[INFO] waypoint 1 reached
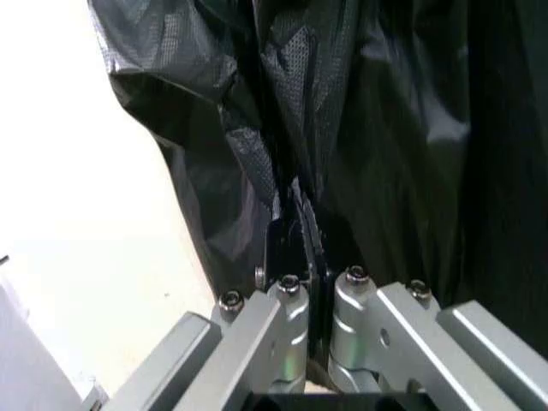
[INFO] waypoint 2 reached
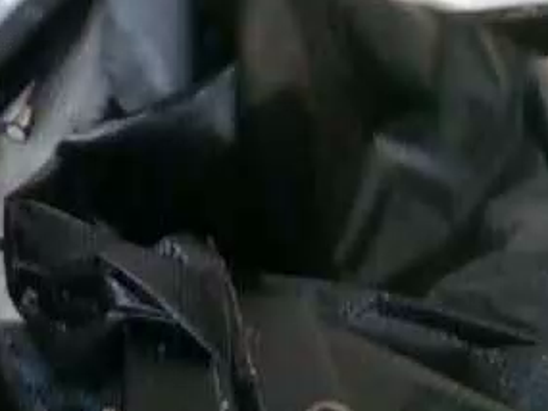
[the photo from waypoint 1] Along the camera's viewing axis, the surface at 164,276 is 34cm out.
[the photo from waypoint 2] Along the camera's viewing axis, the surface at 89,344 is 12cm out.
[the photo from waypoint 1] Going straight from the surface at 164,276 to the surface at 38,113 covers 20cm.
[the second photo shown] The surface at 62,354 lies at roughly 12cm from the camera.
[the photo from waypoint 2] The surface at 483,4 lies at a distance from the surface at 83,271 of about 65cm.
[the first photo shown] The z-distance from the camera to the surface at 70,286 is 43cm.
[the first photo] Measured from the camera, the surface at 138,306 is 39cm away.
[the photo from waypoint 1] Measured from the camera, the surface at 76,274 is 41cm away.
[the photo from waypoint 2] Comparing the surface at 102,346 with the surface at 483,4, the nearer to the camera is the surface at 102,346.
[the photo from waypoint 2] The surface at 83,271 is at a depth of 12cm.
